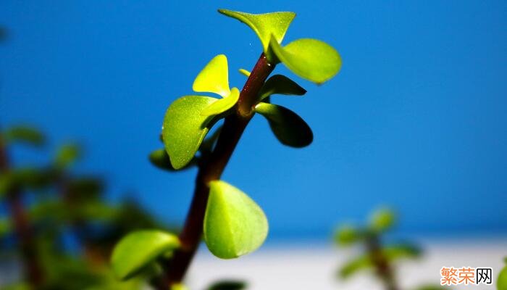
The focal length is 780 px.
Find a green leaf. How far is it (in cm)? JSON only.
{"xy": [232, 222], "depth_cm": 14.8}
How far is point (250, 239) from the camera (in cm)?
14.6
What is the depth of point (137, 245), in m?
0.164
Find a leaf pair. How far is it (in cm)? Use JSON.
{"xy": [295, 51], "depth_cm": 13.6}
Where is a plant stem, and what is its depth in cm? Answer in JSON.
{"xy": [216, 171], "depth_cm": 15.3}
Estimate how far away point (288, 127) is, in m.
0.154
